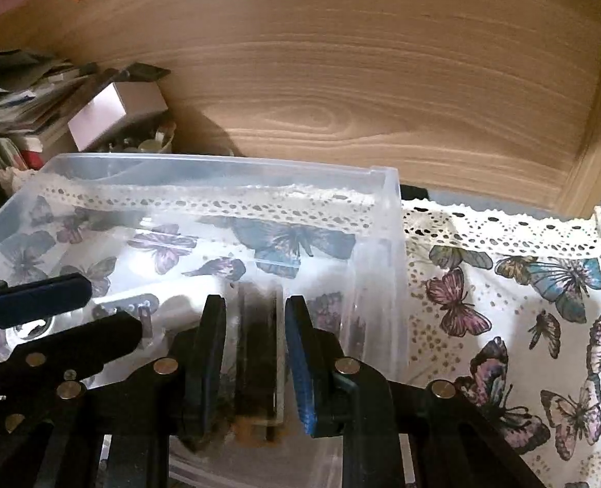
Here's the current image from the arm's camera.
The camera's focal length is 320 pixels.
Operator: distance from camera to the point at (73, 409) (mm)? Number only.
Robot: 52
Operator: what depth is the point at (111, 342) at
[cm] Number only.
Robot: 9.9
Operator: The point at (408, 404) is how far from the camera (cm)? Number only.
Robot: 7.1
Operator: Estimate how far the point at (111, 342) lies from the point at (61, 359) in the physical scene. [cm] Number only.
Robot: 2.4
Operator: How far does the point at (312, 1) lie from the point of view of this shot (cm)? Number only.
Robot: 19.7
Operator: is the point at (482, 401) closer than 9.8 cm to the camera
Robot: No
